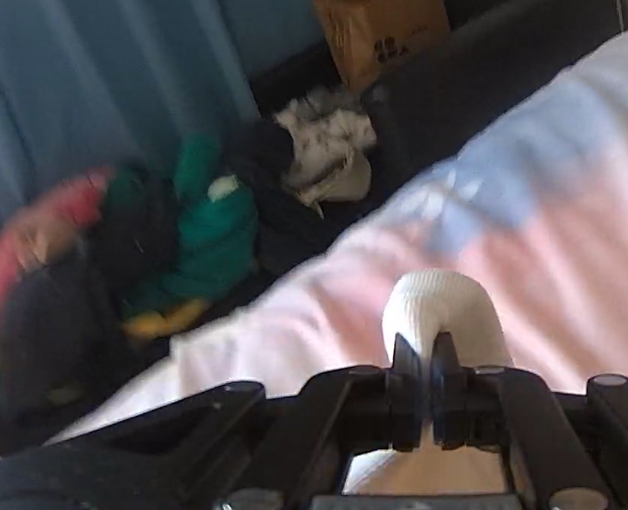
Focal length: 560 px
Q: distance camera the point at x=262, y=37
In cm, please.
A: 132.0 centimetres
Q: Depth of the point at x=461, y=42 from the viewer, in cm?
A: 81.1 centimetres
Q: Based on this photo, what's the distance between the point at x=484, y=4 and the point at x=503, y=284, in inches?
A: 42.7 inches
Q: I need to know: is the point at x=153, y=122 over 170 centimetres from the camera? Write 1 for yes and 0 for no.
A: 0
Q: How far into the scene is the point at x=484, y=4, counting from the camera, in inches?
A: 45.4 inches
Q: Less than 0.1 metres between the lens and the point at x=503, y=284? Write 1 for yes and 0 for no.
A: 0
